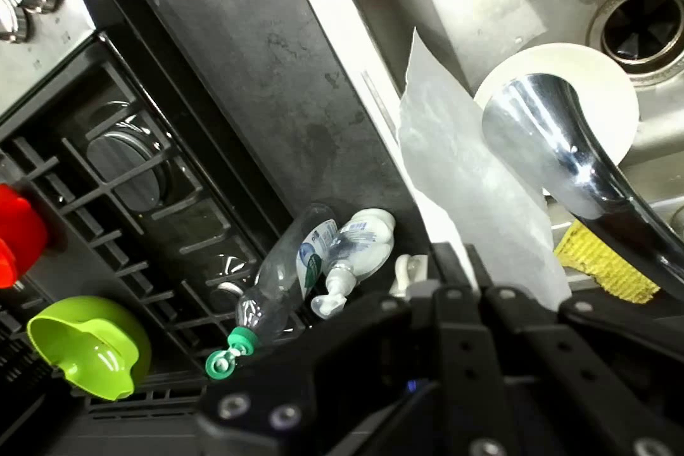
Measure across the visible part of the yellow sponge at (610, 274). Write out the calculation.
True size ≈ 11.6 cm
Endpoints: (564, 237), (644, 303)
Apparent size = sqrt((644 - 564)^2 + (303 - 237)^2) = 104 px
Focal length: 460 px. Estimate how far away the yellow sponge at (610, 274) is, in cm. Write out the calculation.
Distance = focal length * true size / apparent size = 460 * 11.6 / 104 = 51.3 cm
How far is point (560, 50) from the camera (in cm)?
48.5
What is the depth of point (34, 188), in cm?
65.2
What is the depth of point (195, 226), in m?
0.605
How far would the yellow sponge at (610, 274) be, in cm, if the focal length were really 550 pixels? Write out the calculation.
Distance = focal length * true size / apparent size = 550 * 11.6 / 104 = 61.3 cm
